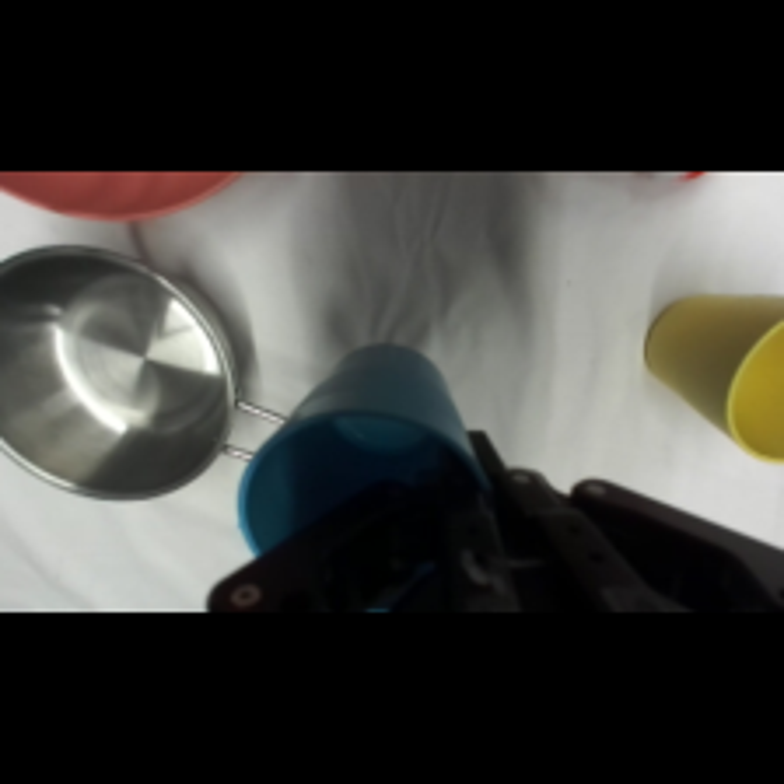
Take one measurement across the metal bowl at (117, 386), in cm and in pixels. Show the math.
Real size ~ 13.0 cm
Opposite edges: (140, 267), (140, 498)
Size in pixels = 498 - 267 = 231 px
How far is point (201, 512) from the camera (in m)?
0.300
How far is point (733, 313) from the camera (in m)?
0.211
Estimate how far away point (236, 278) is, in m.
0.245
